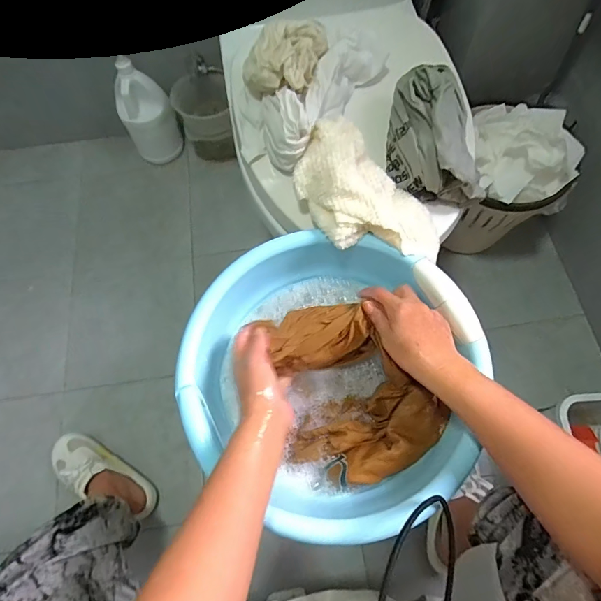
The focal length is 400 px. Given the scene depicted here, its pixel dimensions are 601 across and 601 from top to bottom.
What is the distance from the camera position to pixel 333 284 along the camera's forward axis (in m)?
0.565

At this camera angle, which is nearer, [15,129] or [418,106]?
[418,106]

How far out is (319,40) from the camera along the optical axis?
1.775ft

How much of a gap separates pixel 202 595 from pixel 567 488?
296 mm

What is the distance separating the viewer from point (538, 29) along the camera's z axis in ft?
2.347

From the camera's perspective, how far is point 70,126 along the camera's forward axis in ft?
3.655

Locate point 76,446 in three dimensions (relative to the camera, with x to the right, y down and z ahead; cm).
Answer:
(-45.3, 29.6, 80.1)

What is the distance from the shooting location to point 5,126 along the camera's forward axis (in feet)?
3.620

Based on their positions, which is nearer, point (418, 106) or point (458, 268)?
point (418, 106)

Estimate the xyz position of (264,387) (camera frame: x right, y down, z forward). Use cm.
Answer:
(-3.7, 9.0, 40.8)

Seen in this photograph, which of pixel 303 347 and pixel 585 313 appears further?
pixel 585 313

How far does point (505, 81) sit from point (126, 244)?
3.085 feet

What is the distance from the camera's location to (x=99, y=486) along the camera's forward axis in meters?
0.726

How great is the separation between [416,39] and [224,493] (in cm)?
73.1

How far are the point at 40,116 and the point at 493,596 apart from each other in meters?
1.405

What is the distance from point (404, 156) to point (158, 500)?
31.00 inches

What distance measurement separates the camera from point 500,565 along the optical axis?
41.4 cm

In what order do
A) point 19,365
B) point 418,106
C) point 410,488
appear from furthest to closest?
point 19,365 → point 418,106 → point 410,488

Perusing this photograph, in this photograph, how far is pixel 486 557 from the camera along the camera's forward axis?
0.431 meters

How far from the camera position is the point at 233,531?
0.323 meters

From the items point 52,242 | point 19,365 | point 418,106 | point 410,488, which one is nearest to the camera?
point 410,488

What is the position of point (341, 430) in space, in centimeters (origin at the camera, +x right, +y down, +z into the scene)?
(4.9, 15.6, 47.3)

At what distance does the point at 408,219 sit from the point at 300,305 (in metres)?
0.186
